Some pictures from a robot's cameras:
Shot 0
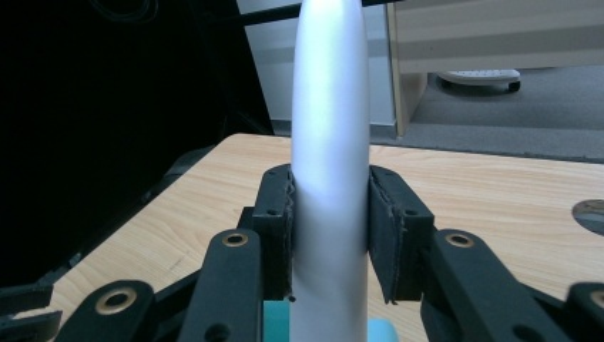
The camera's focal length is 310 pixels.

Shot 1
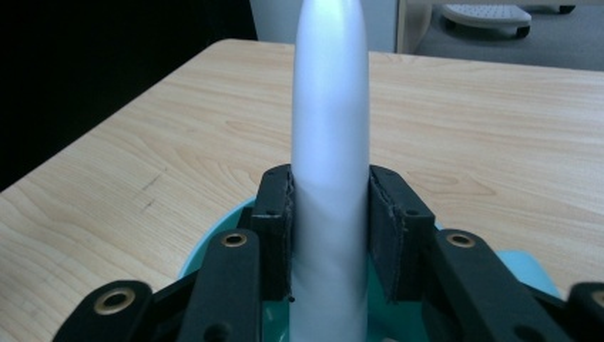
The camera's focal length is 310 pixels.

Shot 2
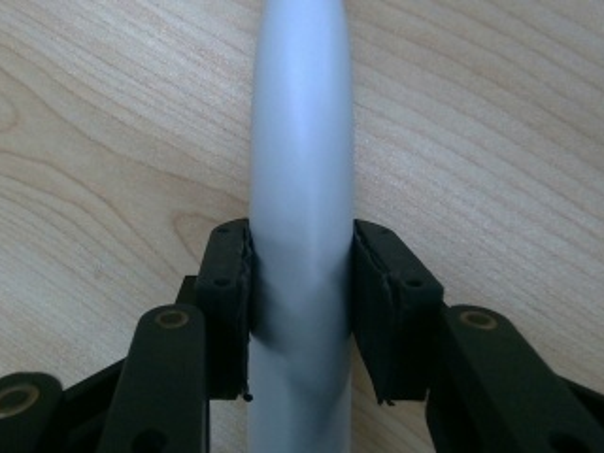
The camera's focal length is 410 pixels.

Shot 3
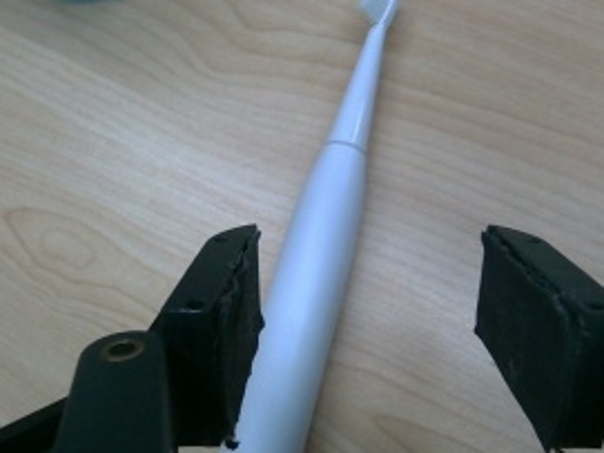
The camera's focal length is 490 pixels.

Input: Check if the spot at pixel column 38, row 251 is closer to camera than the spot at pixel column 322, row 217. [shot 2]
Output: no
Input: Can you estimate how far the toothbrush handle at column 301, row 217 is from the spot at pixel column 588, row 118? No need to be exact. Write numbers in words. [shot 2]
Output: three inches
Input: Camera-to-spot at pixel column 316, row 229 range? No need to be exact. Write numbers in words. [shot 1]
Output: three inches
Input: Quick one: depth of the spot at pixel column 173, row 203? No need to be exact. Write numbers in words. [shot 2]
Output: four inches
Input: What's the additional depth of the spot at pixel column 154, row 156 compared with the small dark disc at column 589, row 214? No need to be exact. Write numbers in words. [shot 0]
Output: thirty-two inches
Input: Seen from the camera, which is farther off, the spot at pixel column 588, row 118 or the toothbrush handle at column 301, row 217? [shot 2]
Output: the spot at pixel column 588, row 118
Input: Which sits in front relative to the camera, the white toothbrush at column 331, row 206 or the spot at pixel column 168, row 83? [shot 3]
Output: the white toothbrush at column 331, row 206
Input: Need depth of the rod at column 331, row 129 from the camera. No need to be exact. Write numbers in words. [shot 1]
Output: three inches
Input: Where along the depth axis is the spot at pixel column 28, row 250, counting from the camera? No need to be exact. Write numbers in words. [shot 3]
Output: eight inches
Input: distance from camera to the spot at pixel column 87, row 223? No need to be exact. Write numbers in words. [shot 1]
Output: ten inches
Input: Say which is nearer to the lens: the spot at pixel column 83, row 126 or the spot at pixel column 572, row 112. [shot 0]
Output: the spot at pixel column 83, row 126
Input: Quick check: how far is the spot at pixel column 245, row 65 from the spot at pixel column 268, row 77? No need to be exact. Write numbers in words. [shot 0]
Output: eleven inches
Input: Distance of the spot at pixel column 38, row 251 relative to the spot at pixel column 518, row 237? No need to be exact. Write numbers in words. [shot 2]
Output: five inches
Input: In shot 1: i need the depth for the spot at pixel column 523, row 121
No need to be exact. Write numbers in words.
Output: ten inches
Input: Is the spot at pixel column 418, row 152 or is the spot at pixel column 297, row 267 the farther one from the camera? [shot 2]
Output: the spot at pixel column 418, row 152
